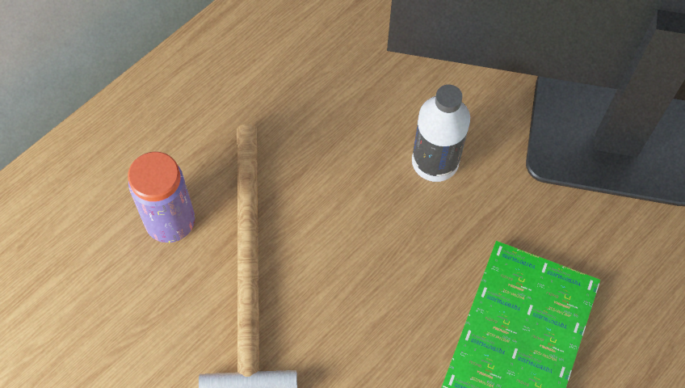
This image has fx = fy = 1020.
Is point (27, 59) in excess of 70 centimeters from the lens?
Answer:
Yes.
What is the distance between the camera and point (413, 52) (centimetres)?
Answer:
121.7 centimeters.
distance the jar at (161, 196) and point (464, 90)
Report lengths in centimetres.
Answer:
44.2 centimeters.
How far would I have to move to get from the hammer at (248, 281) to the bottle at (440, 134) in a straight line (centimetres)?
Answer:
28.3 centimeters.
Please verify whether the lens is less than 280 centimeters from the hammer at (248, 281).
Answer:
Yes.
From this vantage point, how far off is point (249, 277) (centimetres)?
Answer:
119.6 centimeters.
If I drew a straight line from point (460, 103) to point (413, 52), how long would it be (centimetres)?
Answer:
10.9 centimeters.
